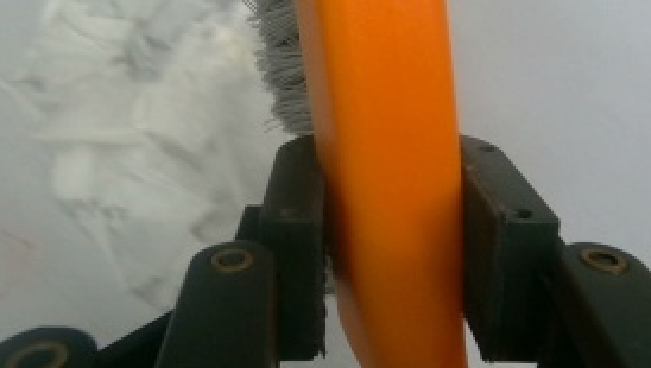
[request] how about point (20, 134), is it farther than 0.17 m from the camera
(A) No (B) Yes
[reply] (B)
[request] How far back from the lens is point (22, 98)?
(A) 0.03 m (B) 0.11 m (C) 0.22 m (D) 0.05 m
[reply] (C)
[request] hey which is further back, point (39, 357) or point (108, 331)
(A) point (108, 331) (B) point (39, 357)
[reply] (A)
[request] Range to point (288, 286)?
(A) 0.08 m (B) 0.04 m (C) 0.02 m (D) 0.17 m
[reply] (A)
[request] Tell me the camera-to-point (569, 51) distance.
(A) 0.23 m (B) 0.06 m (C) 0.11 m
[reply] (A)
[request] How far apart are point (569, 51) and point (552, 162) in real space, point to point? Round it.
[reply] 0.05 m
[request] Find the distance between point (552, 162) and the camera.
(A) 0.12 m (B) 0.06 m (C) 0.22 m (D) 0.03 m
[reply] (C)
